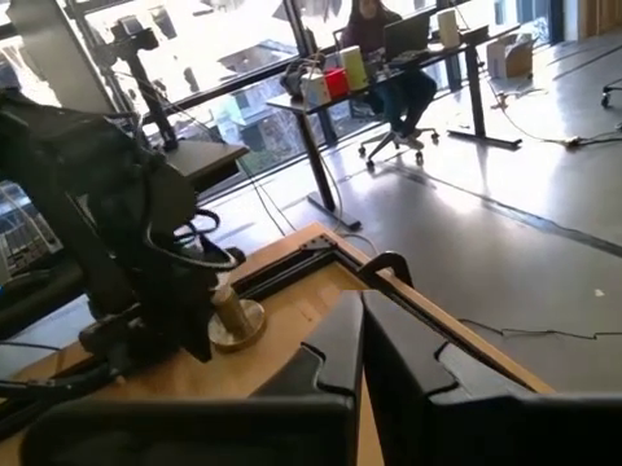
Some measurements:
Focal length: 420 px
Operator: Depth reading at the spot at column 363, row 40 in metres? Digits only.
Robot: 2.94
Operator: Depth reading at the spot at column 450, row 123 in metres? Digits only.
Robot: 3.51
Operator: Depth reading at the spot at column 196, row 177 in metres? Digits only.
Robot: 1.10
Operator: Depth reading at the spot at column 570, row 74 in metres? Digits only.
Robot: 3.75
